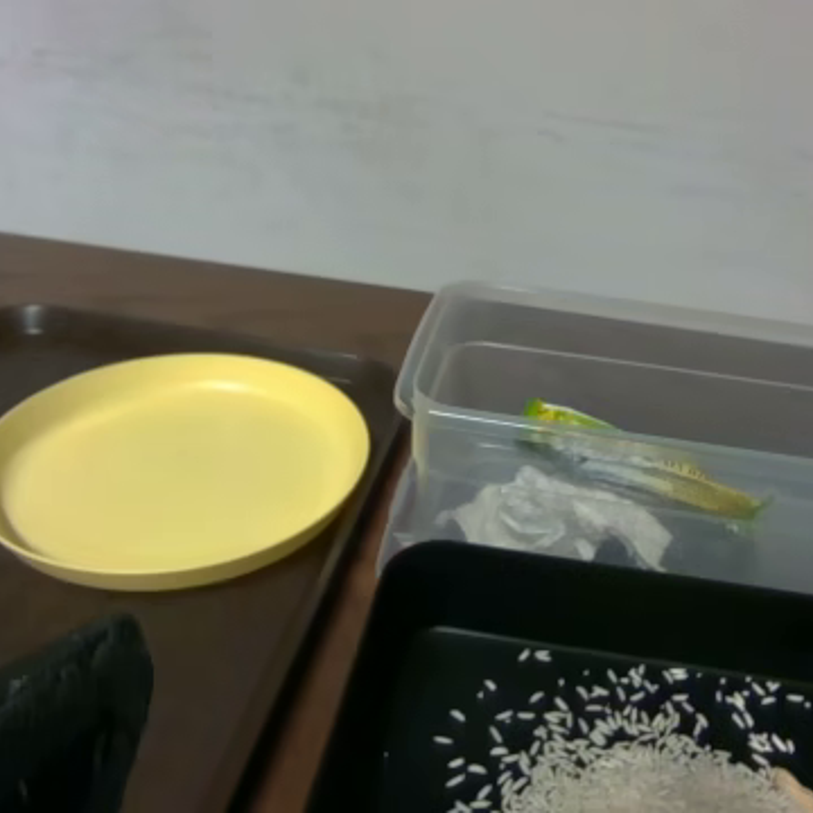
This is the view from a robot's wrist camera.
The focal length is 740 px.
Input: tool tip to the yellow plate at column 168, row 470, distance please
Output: 32.7 cm
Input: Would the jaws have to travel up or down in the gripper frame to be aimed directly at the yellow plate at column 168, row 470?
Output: down
